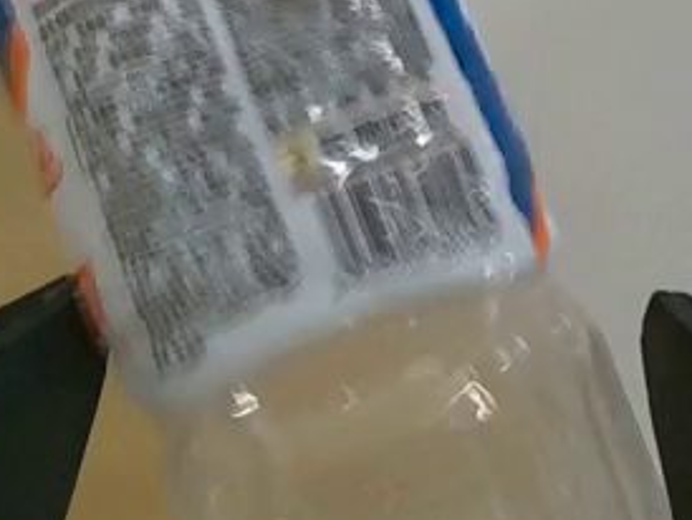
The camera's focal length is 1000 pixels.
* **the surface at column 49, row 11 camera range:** 12 centimeters
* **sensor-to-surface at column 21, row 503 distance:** 13 centimeters
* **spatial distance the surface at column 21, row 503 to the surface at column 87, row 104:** 5 centimeters
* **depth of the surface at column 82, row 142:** 13 centimeters
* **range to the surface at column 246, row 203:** 12 centimeters
